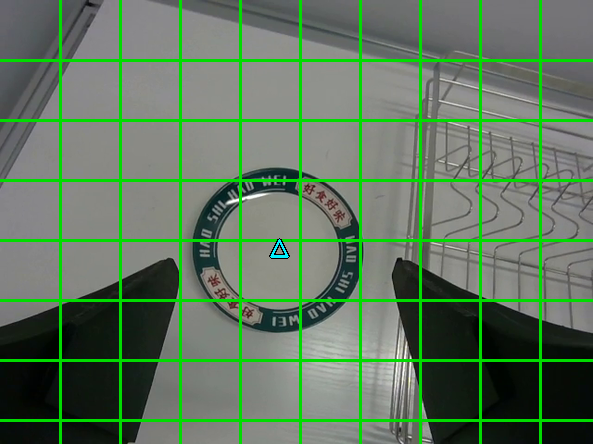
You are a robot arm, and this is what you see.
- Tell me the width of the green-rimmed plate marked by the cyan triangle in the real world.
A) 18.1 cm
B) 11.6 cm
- A)
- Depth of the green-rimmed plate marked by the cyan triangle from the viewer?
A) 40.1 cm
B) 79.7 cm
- A)
